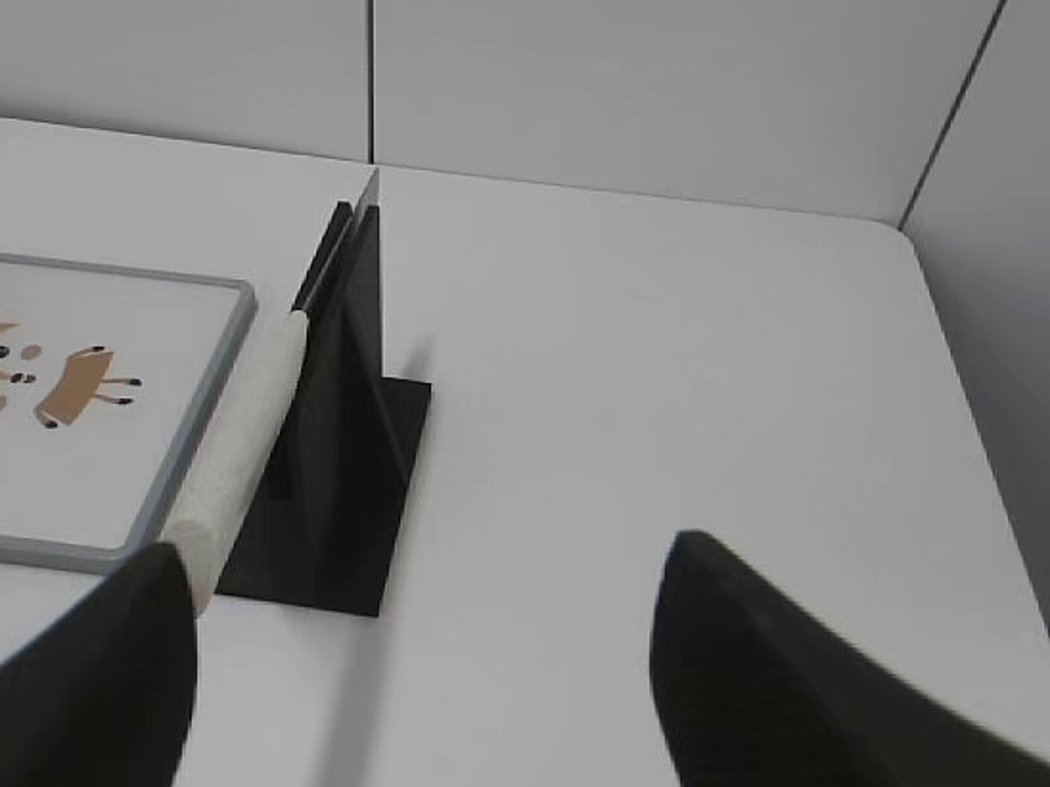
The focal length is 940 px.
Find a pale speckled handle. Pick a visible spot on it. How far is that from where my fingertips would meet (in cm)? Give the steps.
Where the fingertips would meet: pixel (431, 615), depth ≈ 12.1 cm
Pale speckled handle: pixel (242, 429), depth ≈ 30.7 cm
Forward = object depth - fingertip depth = 30.7 - 12.1 = 18.6 cm
Right of the fingertips ≈ -6.4 cm
Down from the fingertips ≈ -2.2 cm
Distance = √(forward² + right² + down²) = √(18.6² + (-6.4)² + (-2.2)²) = 19.8 cm
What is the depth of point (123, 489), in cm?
46.8
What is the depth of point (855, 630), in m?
0.43
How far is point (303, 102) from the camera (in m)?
0.70
